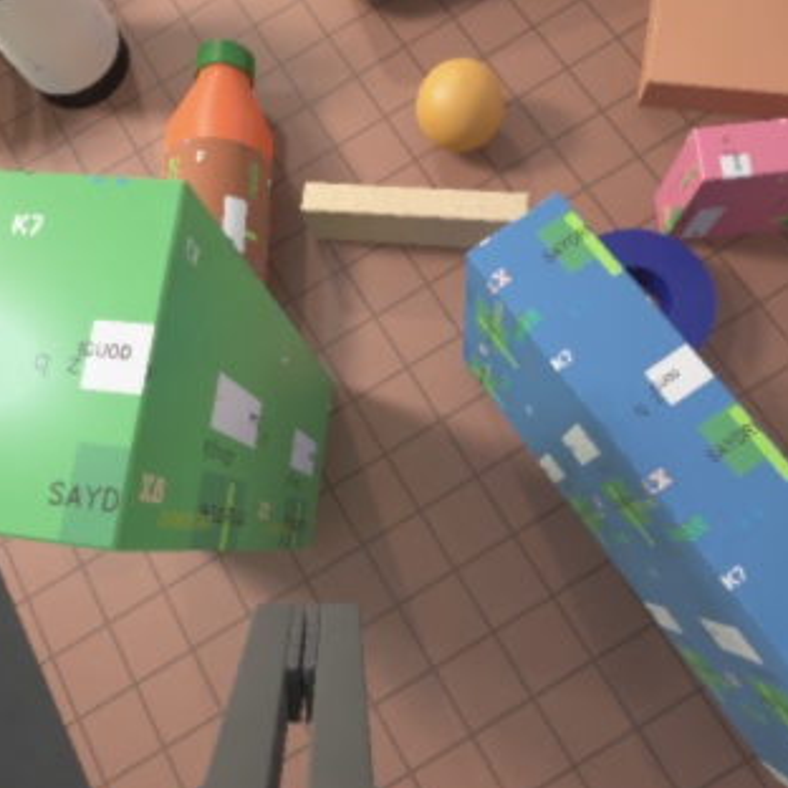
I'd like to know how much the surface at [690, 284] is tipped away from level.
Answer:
~0 deg
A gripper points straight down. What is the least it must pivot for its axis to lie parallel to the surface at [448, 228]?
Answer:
~2 deg
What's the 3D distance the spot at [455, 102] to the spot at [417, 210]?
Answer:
~5.4 centimeters
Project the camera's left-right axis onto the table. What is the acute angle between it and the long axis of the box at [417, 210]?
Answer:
~6 deg
